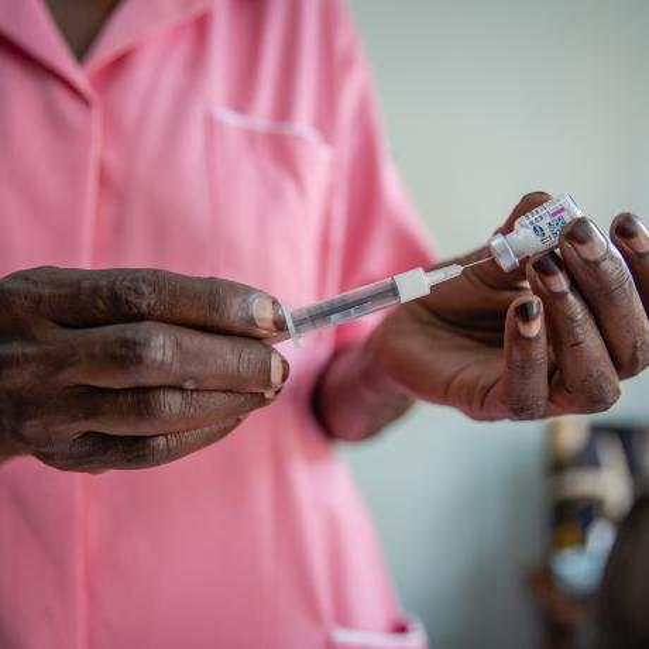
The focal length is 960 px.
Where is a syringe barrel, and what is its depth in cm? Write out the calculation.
Position in the image: (344, 308)
Opposite edges: (292, 326), (398, 289)
Size in the image = sqrt((398 - 292)^2 + (326 - 289)^2) = 112 px
Actual size ≈ 4.6 cm
Distance from the camera = focal length * actual size / size in the image = 960 * 4.6 / 112 = 39.4 cm
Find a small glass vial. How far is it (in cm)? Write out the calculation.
Position in the image: (534, 232)
Opposite edges: (495, 260), (574, 202)
Size in the image = sqrt((574 - 495)^2 + (260 - 202)^2) = 98 px
Actual size ≈ 3.8 cm
Distance from the camera = focal length * actual size / size in the image = 960 * 3.8 / 98 = 37.2 cm
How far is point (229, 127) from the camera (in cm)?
46.9
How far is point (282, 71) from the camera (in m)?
0.500
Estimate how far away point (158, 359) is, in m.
0.328
